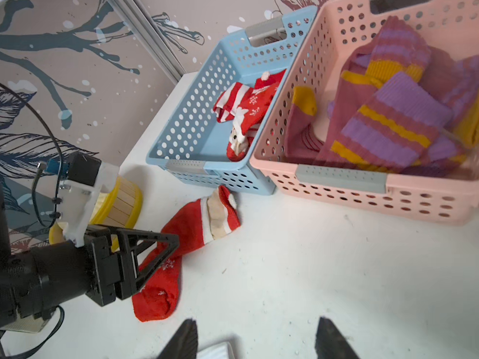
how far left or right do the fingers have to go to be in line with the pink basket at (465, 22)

About 27.1 centimeters to the right.

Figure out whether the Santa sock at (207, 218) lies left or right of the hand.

left

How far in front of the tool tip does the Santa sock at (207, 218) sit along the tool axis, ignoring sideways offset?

Around 24.9 centimeters to go.

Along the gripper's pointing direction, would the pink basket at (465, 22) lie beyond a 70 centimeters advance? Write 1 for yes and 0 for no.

0

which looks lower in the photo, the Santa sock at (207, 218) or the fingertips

The fingertips are lower in the photo.

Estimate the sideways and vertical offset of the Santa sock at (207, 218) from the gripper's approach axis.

It's 7.1 centimeters to the left and 11.0 centimeters down.

